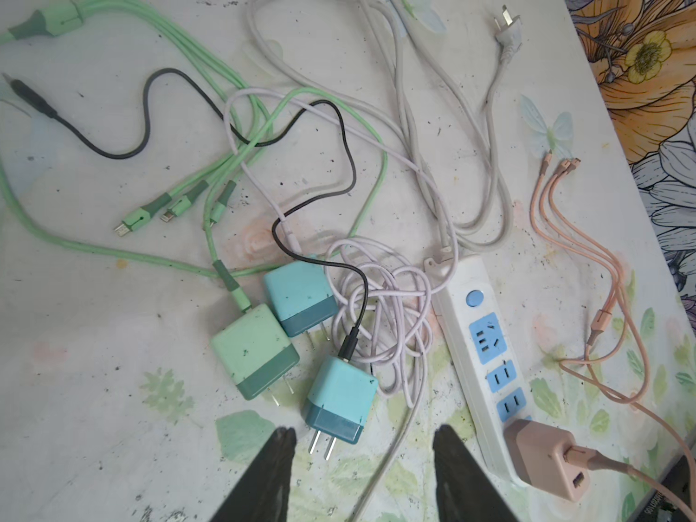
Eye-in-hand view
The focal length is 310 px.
- If objects were handed over in order from the top of the image to the bottom, which of the white power strip or the teal charger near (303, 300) would be handed over first?
= the teal charger
- To nest the white power strip onto the teal charger, which horizontal direction must the white power strip move as the camera sees it: right or left?
= left
- With x set to the teal charger's center column, would img[:, x:] contain the white power strip's center?
= yes
